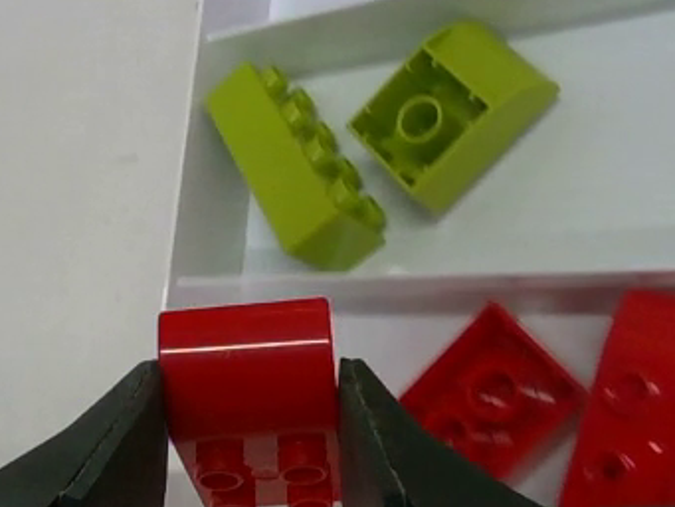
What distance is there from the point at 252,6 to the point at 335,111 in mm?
52

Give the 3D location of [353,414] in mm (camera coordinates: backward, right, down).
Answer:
(-116, 2, 24)

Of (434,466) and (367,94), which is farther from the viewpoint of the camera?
(367,94)

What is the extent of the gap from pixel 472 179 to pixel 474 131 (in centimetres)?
1.9

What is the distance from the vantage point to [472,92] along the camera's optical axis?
8.18 inches

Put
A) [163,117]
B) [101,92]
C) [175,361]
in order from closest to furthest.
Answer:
[175,361]
[163,117]
[101,92]

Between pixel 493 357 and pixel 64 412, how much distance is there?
0.565 ft

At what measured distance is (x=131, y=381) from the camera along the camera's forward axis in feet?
0.43

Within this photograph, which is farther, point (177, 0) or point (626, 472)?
point (177, 0)

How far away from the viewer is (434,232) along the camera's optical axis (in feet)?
0.75

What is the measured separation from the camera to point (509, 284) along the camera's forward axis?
0.19 metres

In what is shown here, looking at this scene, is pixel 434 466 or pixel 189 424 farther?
pixel 189 424

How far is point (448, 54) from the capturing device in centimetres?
21.5

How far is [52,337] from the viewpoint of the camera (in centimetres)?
29.7

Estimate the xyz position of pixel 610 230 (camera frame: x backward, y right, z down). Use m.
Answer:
(-0.205, 0.070, -0.006)

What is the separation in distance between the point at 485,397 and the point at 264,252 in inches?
3.77

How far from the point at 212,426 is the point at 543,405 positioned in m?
0.08

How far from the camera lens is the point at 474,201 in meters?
0.23

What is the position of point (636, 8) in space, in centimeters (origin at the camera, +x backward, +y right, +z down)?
(-21.3, 7.9, -6.5)

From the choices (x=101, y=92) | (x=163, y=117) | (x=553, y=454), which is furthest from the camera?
(x=101, y=92)

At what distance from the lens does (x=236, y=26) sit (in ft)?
0.86

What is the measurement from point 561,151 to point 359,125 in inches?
2.18

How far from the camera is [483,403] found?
0.622 ft
